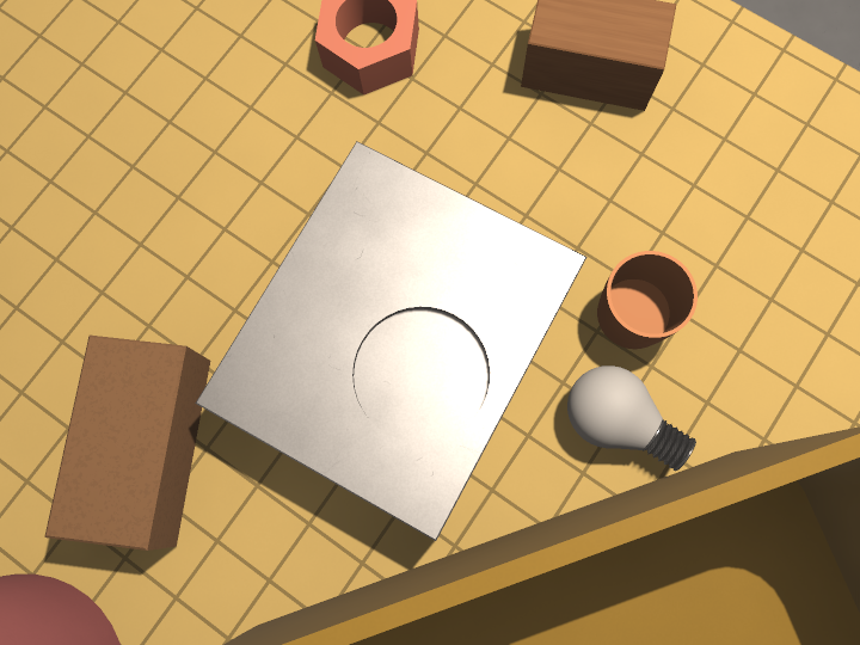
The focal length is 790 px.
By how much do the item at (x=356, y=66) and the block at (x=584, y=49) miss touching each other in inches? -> 1.8 inches
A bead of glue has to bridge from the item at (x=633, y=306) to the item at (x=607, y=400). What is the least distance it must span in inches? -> 0.4 inches
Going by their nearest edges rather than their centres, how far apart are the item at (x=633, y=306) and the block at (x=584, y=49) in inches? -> 2.8 inches
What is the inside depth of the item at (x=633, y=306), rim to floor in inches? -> 1.0 inches
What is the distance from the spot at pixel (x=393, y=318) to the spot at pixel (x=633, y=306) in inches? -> 3.8 inches
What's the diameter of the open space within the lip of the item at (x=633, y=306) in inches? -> 1.1 inches
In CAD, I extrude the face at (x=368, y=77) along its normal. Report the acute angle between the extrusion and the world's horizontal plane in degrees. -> 0 degrees
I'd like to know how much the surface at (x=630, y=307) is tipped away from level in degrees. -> 0 degrees
